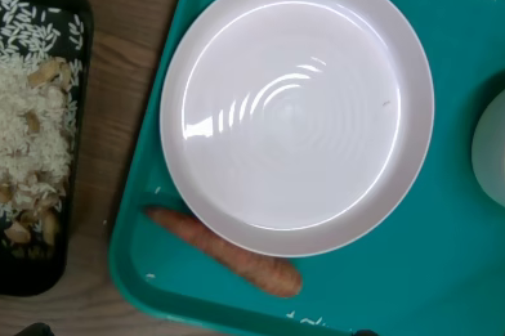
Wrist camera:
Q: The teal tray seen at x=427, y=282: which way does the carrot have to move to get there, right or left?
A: right
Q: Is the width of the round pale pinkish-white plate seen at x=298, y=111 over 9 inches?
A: no
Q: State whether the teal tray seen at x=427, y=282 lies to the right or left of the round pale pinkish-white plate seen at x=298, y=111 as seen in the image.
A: right
